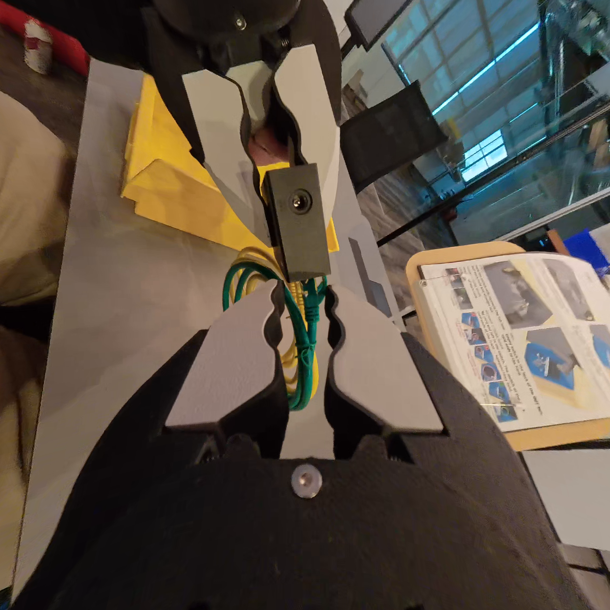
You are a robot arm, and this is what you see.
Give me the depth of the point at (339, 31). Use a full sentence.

The point at (339, 31) has a depth from the camera of 3847 mm.

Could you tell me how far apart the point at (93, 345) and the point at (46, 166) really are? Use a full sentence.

Going straight from the point at (93, 345) to the point at (46, 166) covers 207 mm.

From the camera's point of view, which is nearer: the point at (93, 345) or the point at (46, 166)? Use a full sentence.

Between the point at (93, 345) and the point at (46, 166), the one more in the foreground is the point at (93, 345).

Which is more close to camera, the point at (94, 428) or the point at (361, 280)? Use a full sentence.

In the comparison between the point at (94, 428) and the point at (361, 280), the closer to the camera is the point at (94, 428).

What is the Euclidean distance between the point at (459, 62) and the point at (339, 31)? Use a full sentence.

As the crow flies, the point at (459, 62) to the point at (339, 31) is 2364 mm.

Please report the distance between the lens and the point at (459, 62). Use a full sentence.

The depth of the point at (459, 62) is 4562 mm.

